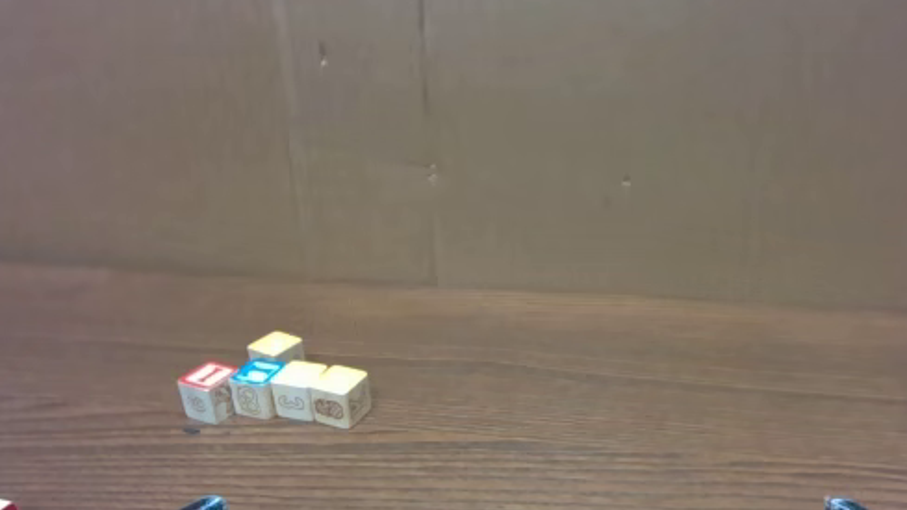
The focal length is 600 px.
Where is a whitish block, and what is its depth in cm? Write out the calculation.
Pixel: (206, 399)
Edges: (204, 421), (207, 364)
Apparent span = sqrt((207 - 204)^2 + (421 - 364)^2) = 57 px
True span ≈ 4.1 cm
Distance from the camera = focal length * true span / apparent span = 600 * 4.1 / 57 = 43.2 cm
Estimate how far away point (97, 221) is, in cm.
67.6
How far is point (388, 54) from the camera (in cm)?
55.6
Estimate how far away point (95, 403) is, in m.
0.45
